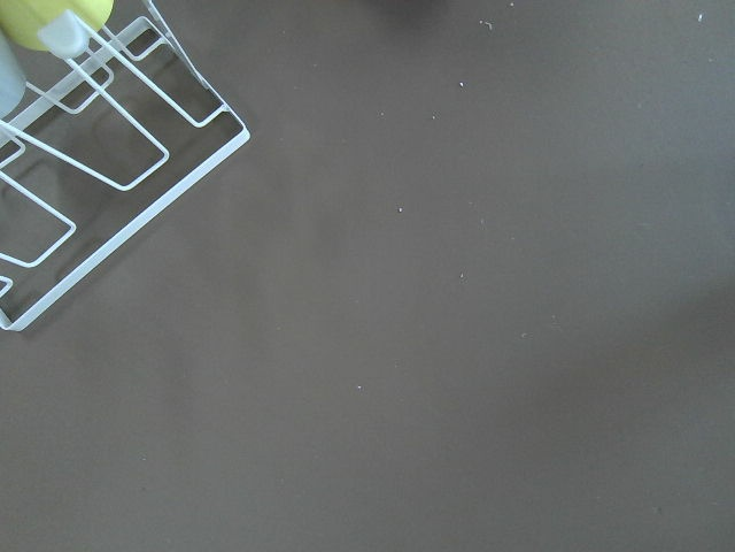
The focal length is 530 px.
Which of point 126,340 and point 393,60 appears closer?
point 126,340

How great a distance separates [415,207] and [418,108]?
0.079 m

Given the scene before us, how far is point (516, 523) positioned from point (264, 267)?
24.8 centimetres

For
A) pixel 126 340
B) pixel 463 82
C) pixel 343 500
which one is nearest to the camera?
pixel 343 500

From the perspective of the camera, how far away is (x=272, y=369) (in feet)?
1.246

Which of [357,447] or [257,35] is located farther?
[257,35]

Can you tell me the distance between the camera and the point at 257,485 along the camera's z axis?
1.203 ft

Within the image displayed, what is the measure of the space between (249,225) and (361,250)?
8.5 cm

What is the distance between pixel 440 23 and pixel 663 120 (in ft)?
0.609

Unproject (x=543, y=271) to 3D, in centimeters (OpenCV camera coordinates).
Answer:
(12.7, -0.5, 38.5)

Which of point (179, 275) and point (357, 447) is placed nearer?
point (357, 447)

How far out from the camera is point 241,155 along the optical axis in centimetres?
40.8

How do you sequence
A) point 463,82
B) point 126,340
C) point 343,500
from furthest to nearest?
1. point 463,82
2. point 126,340
3. point 343,500

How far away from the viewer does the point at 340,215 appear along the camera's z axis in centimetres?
39.8

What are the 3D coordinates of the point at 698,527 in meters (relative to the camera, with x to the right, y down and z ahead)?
(0.220, 0.165, 0.353)

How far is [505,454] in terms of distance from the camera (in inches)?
14.36

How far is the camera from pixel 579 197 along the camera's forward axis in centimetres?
39.4

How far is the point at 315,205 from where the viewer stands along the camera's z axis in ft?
1.311

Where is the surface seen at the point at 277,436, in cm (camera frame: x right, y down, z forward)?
(-6.3, 10.9, 37.2)

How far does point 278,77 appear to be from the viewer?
0.418 metres

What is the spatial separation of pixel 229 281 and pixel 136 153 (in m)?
0.126

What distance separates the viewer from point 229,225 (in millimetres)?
399

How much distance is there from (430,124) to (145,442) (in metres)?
0.310
